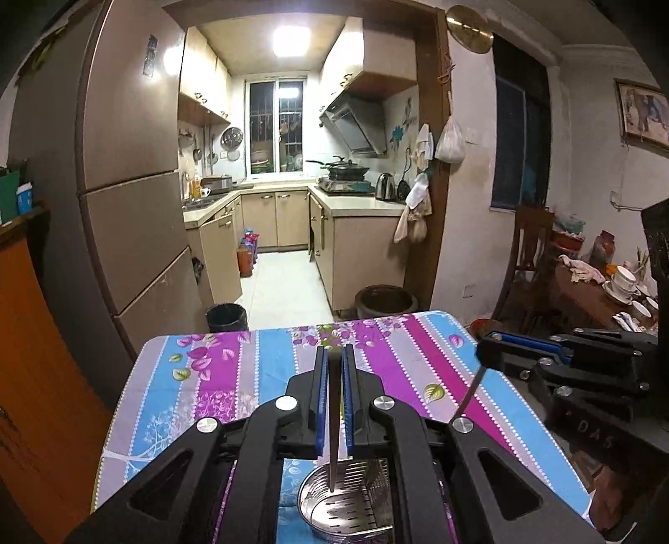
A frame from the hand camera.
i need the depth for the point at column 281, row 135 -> 2.93 m
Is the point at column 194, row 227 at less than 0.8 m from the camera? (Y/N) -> N
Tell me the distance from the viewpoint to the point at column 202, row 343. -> 0.51 m
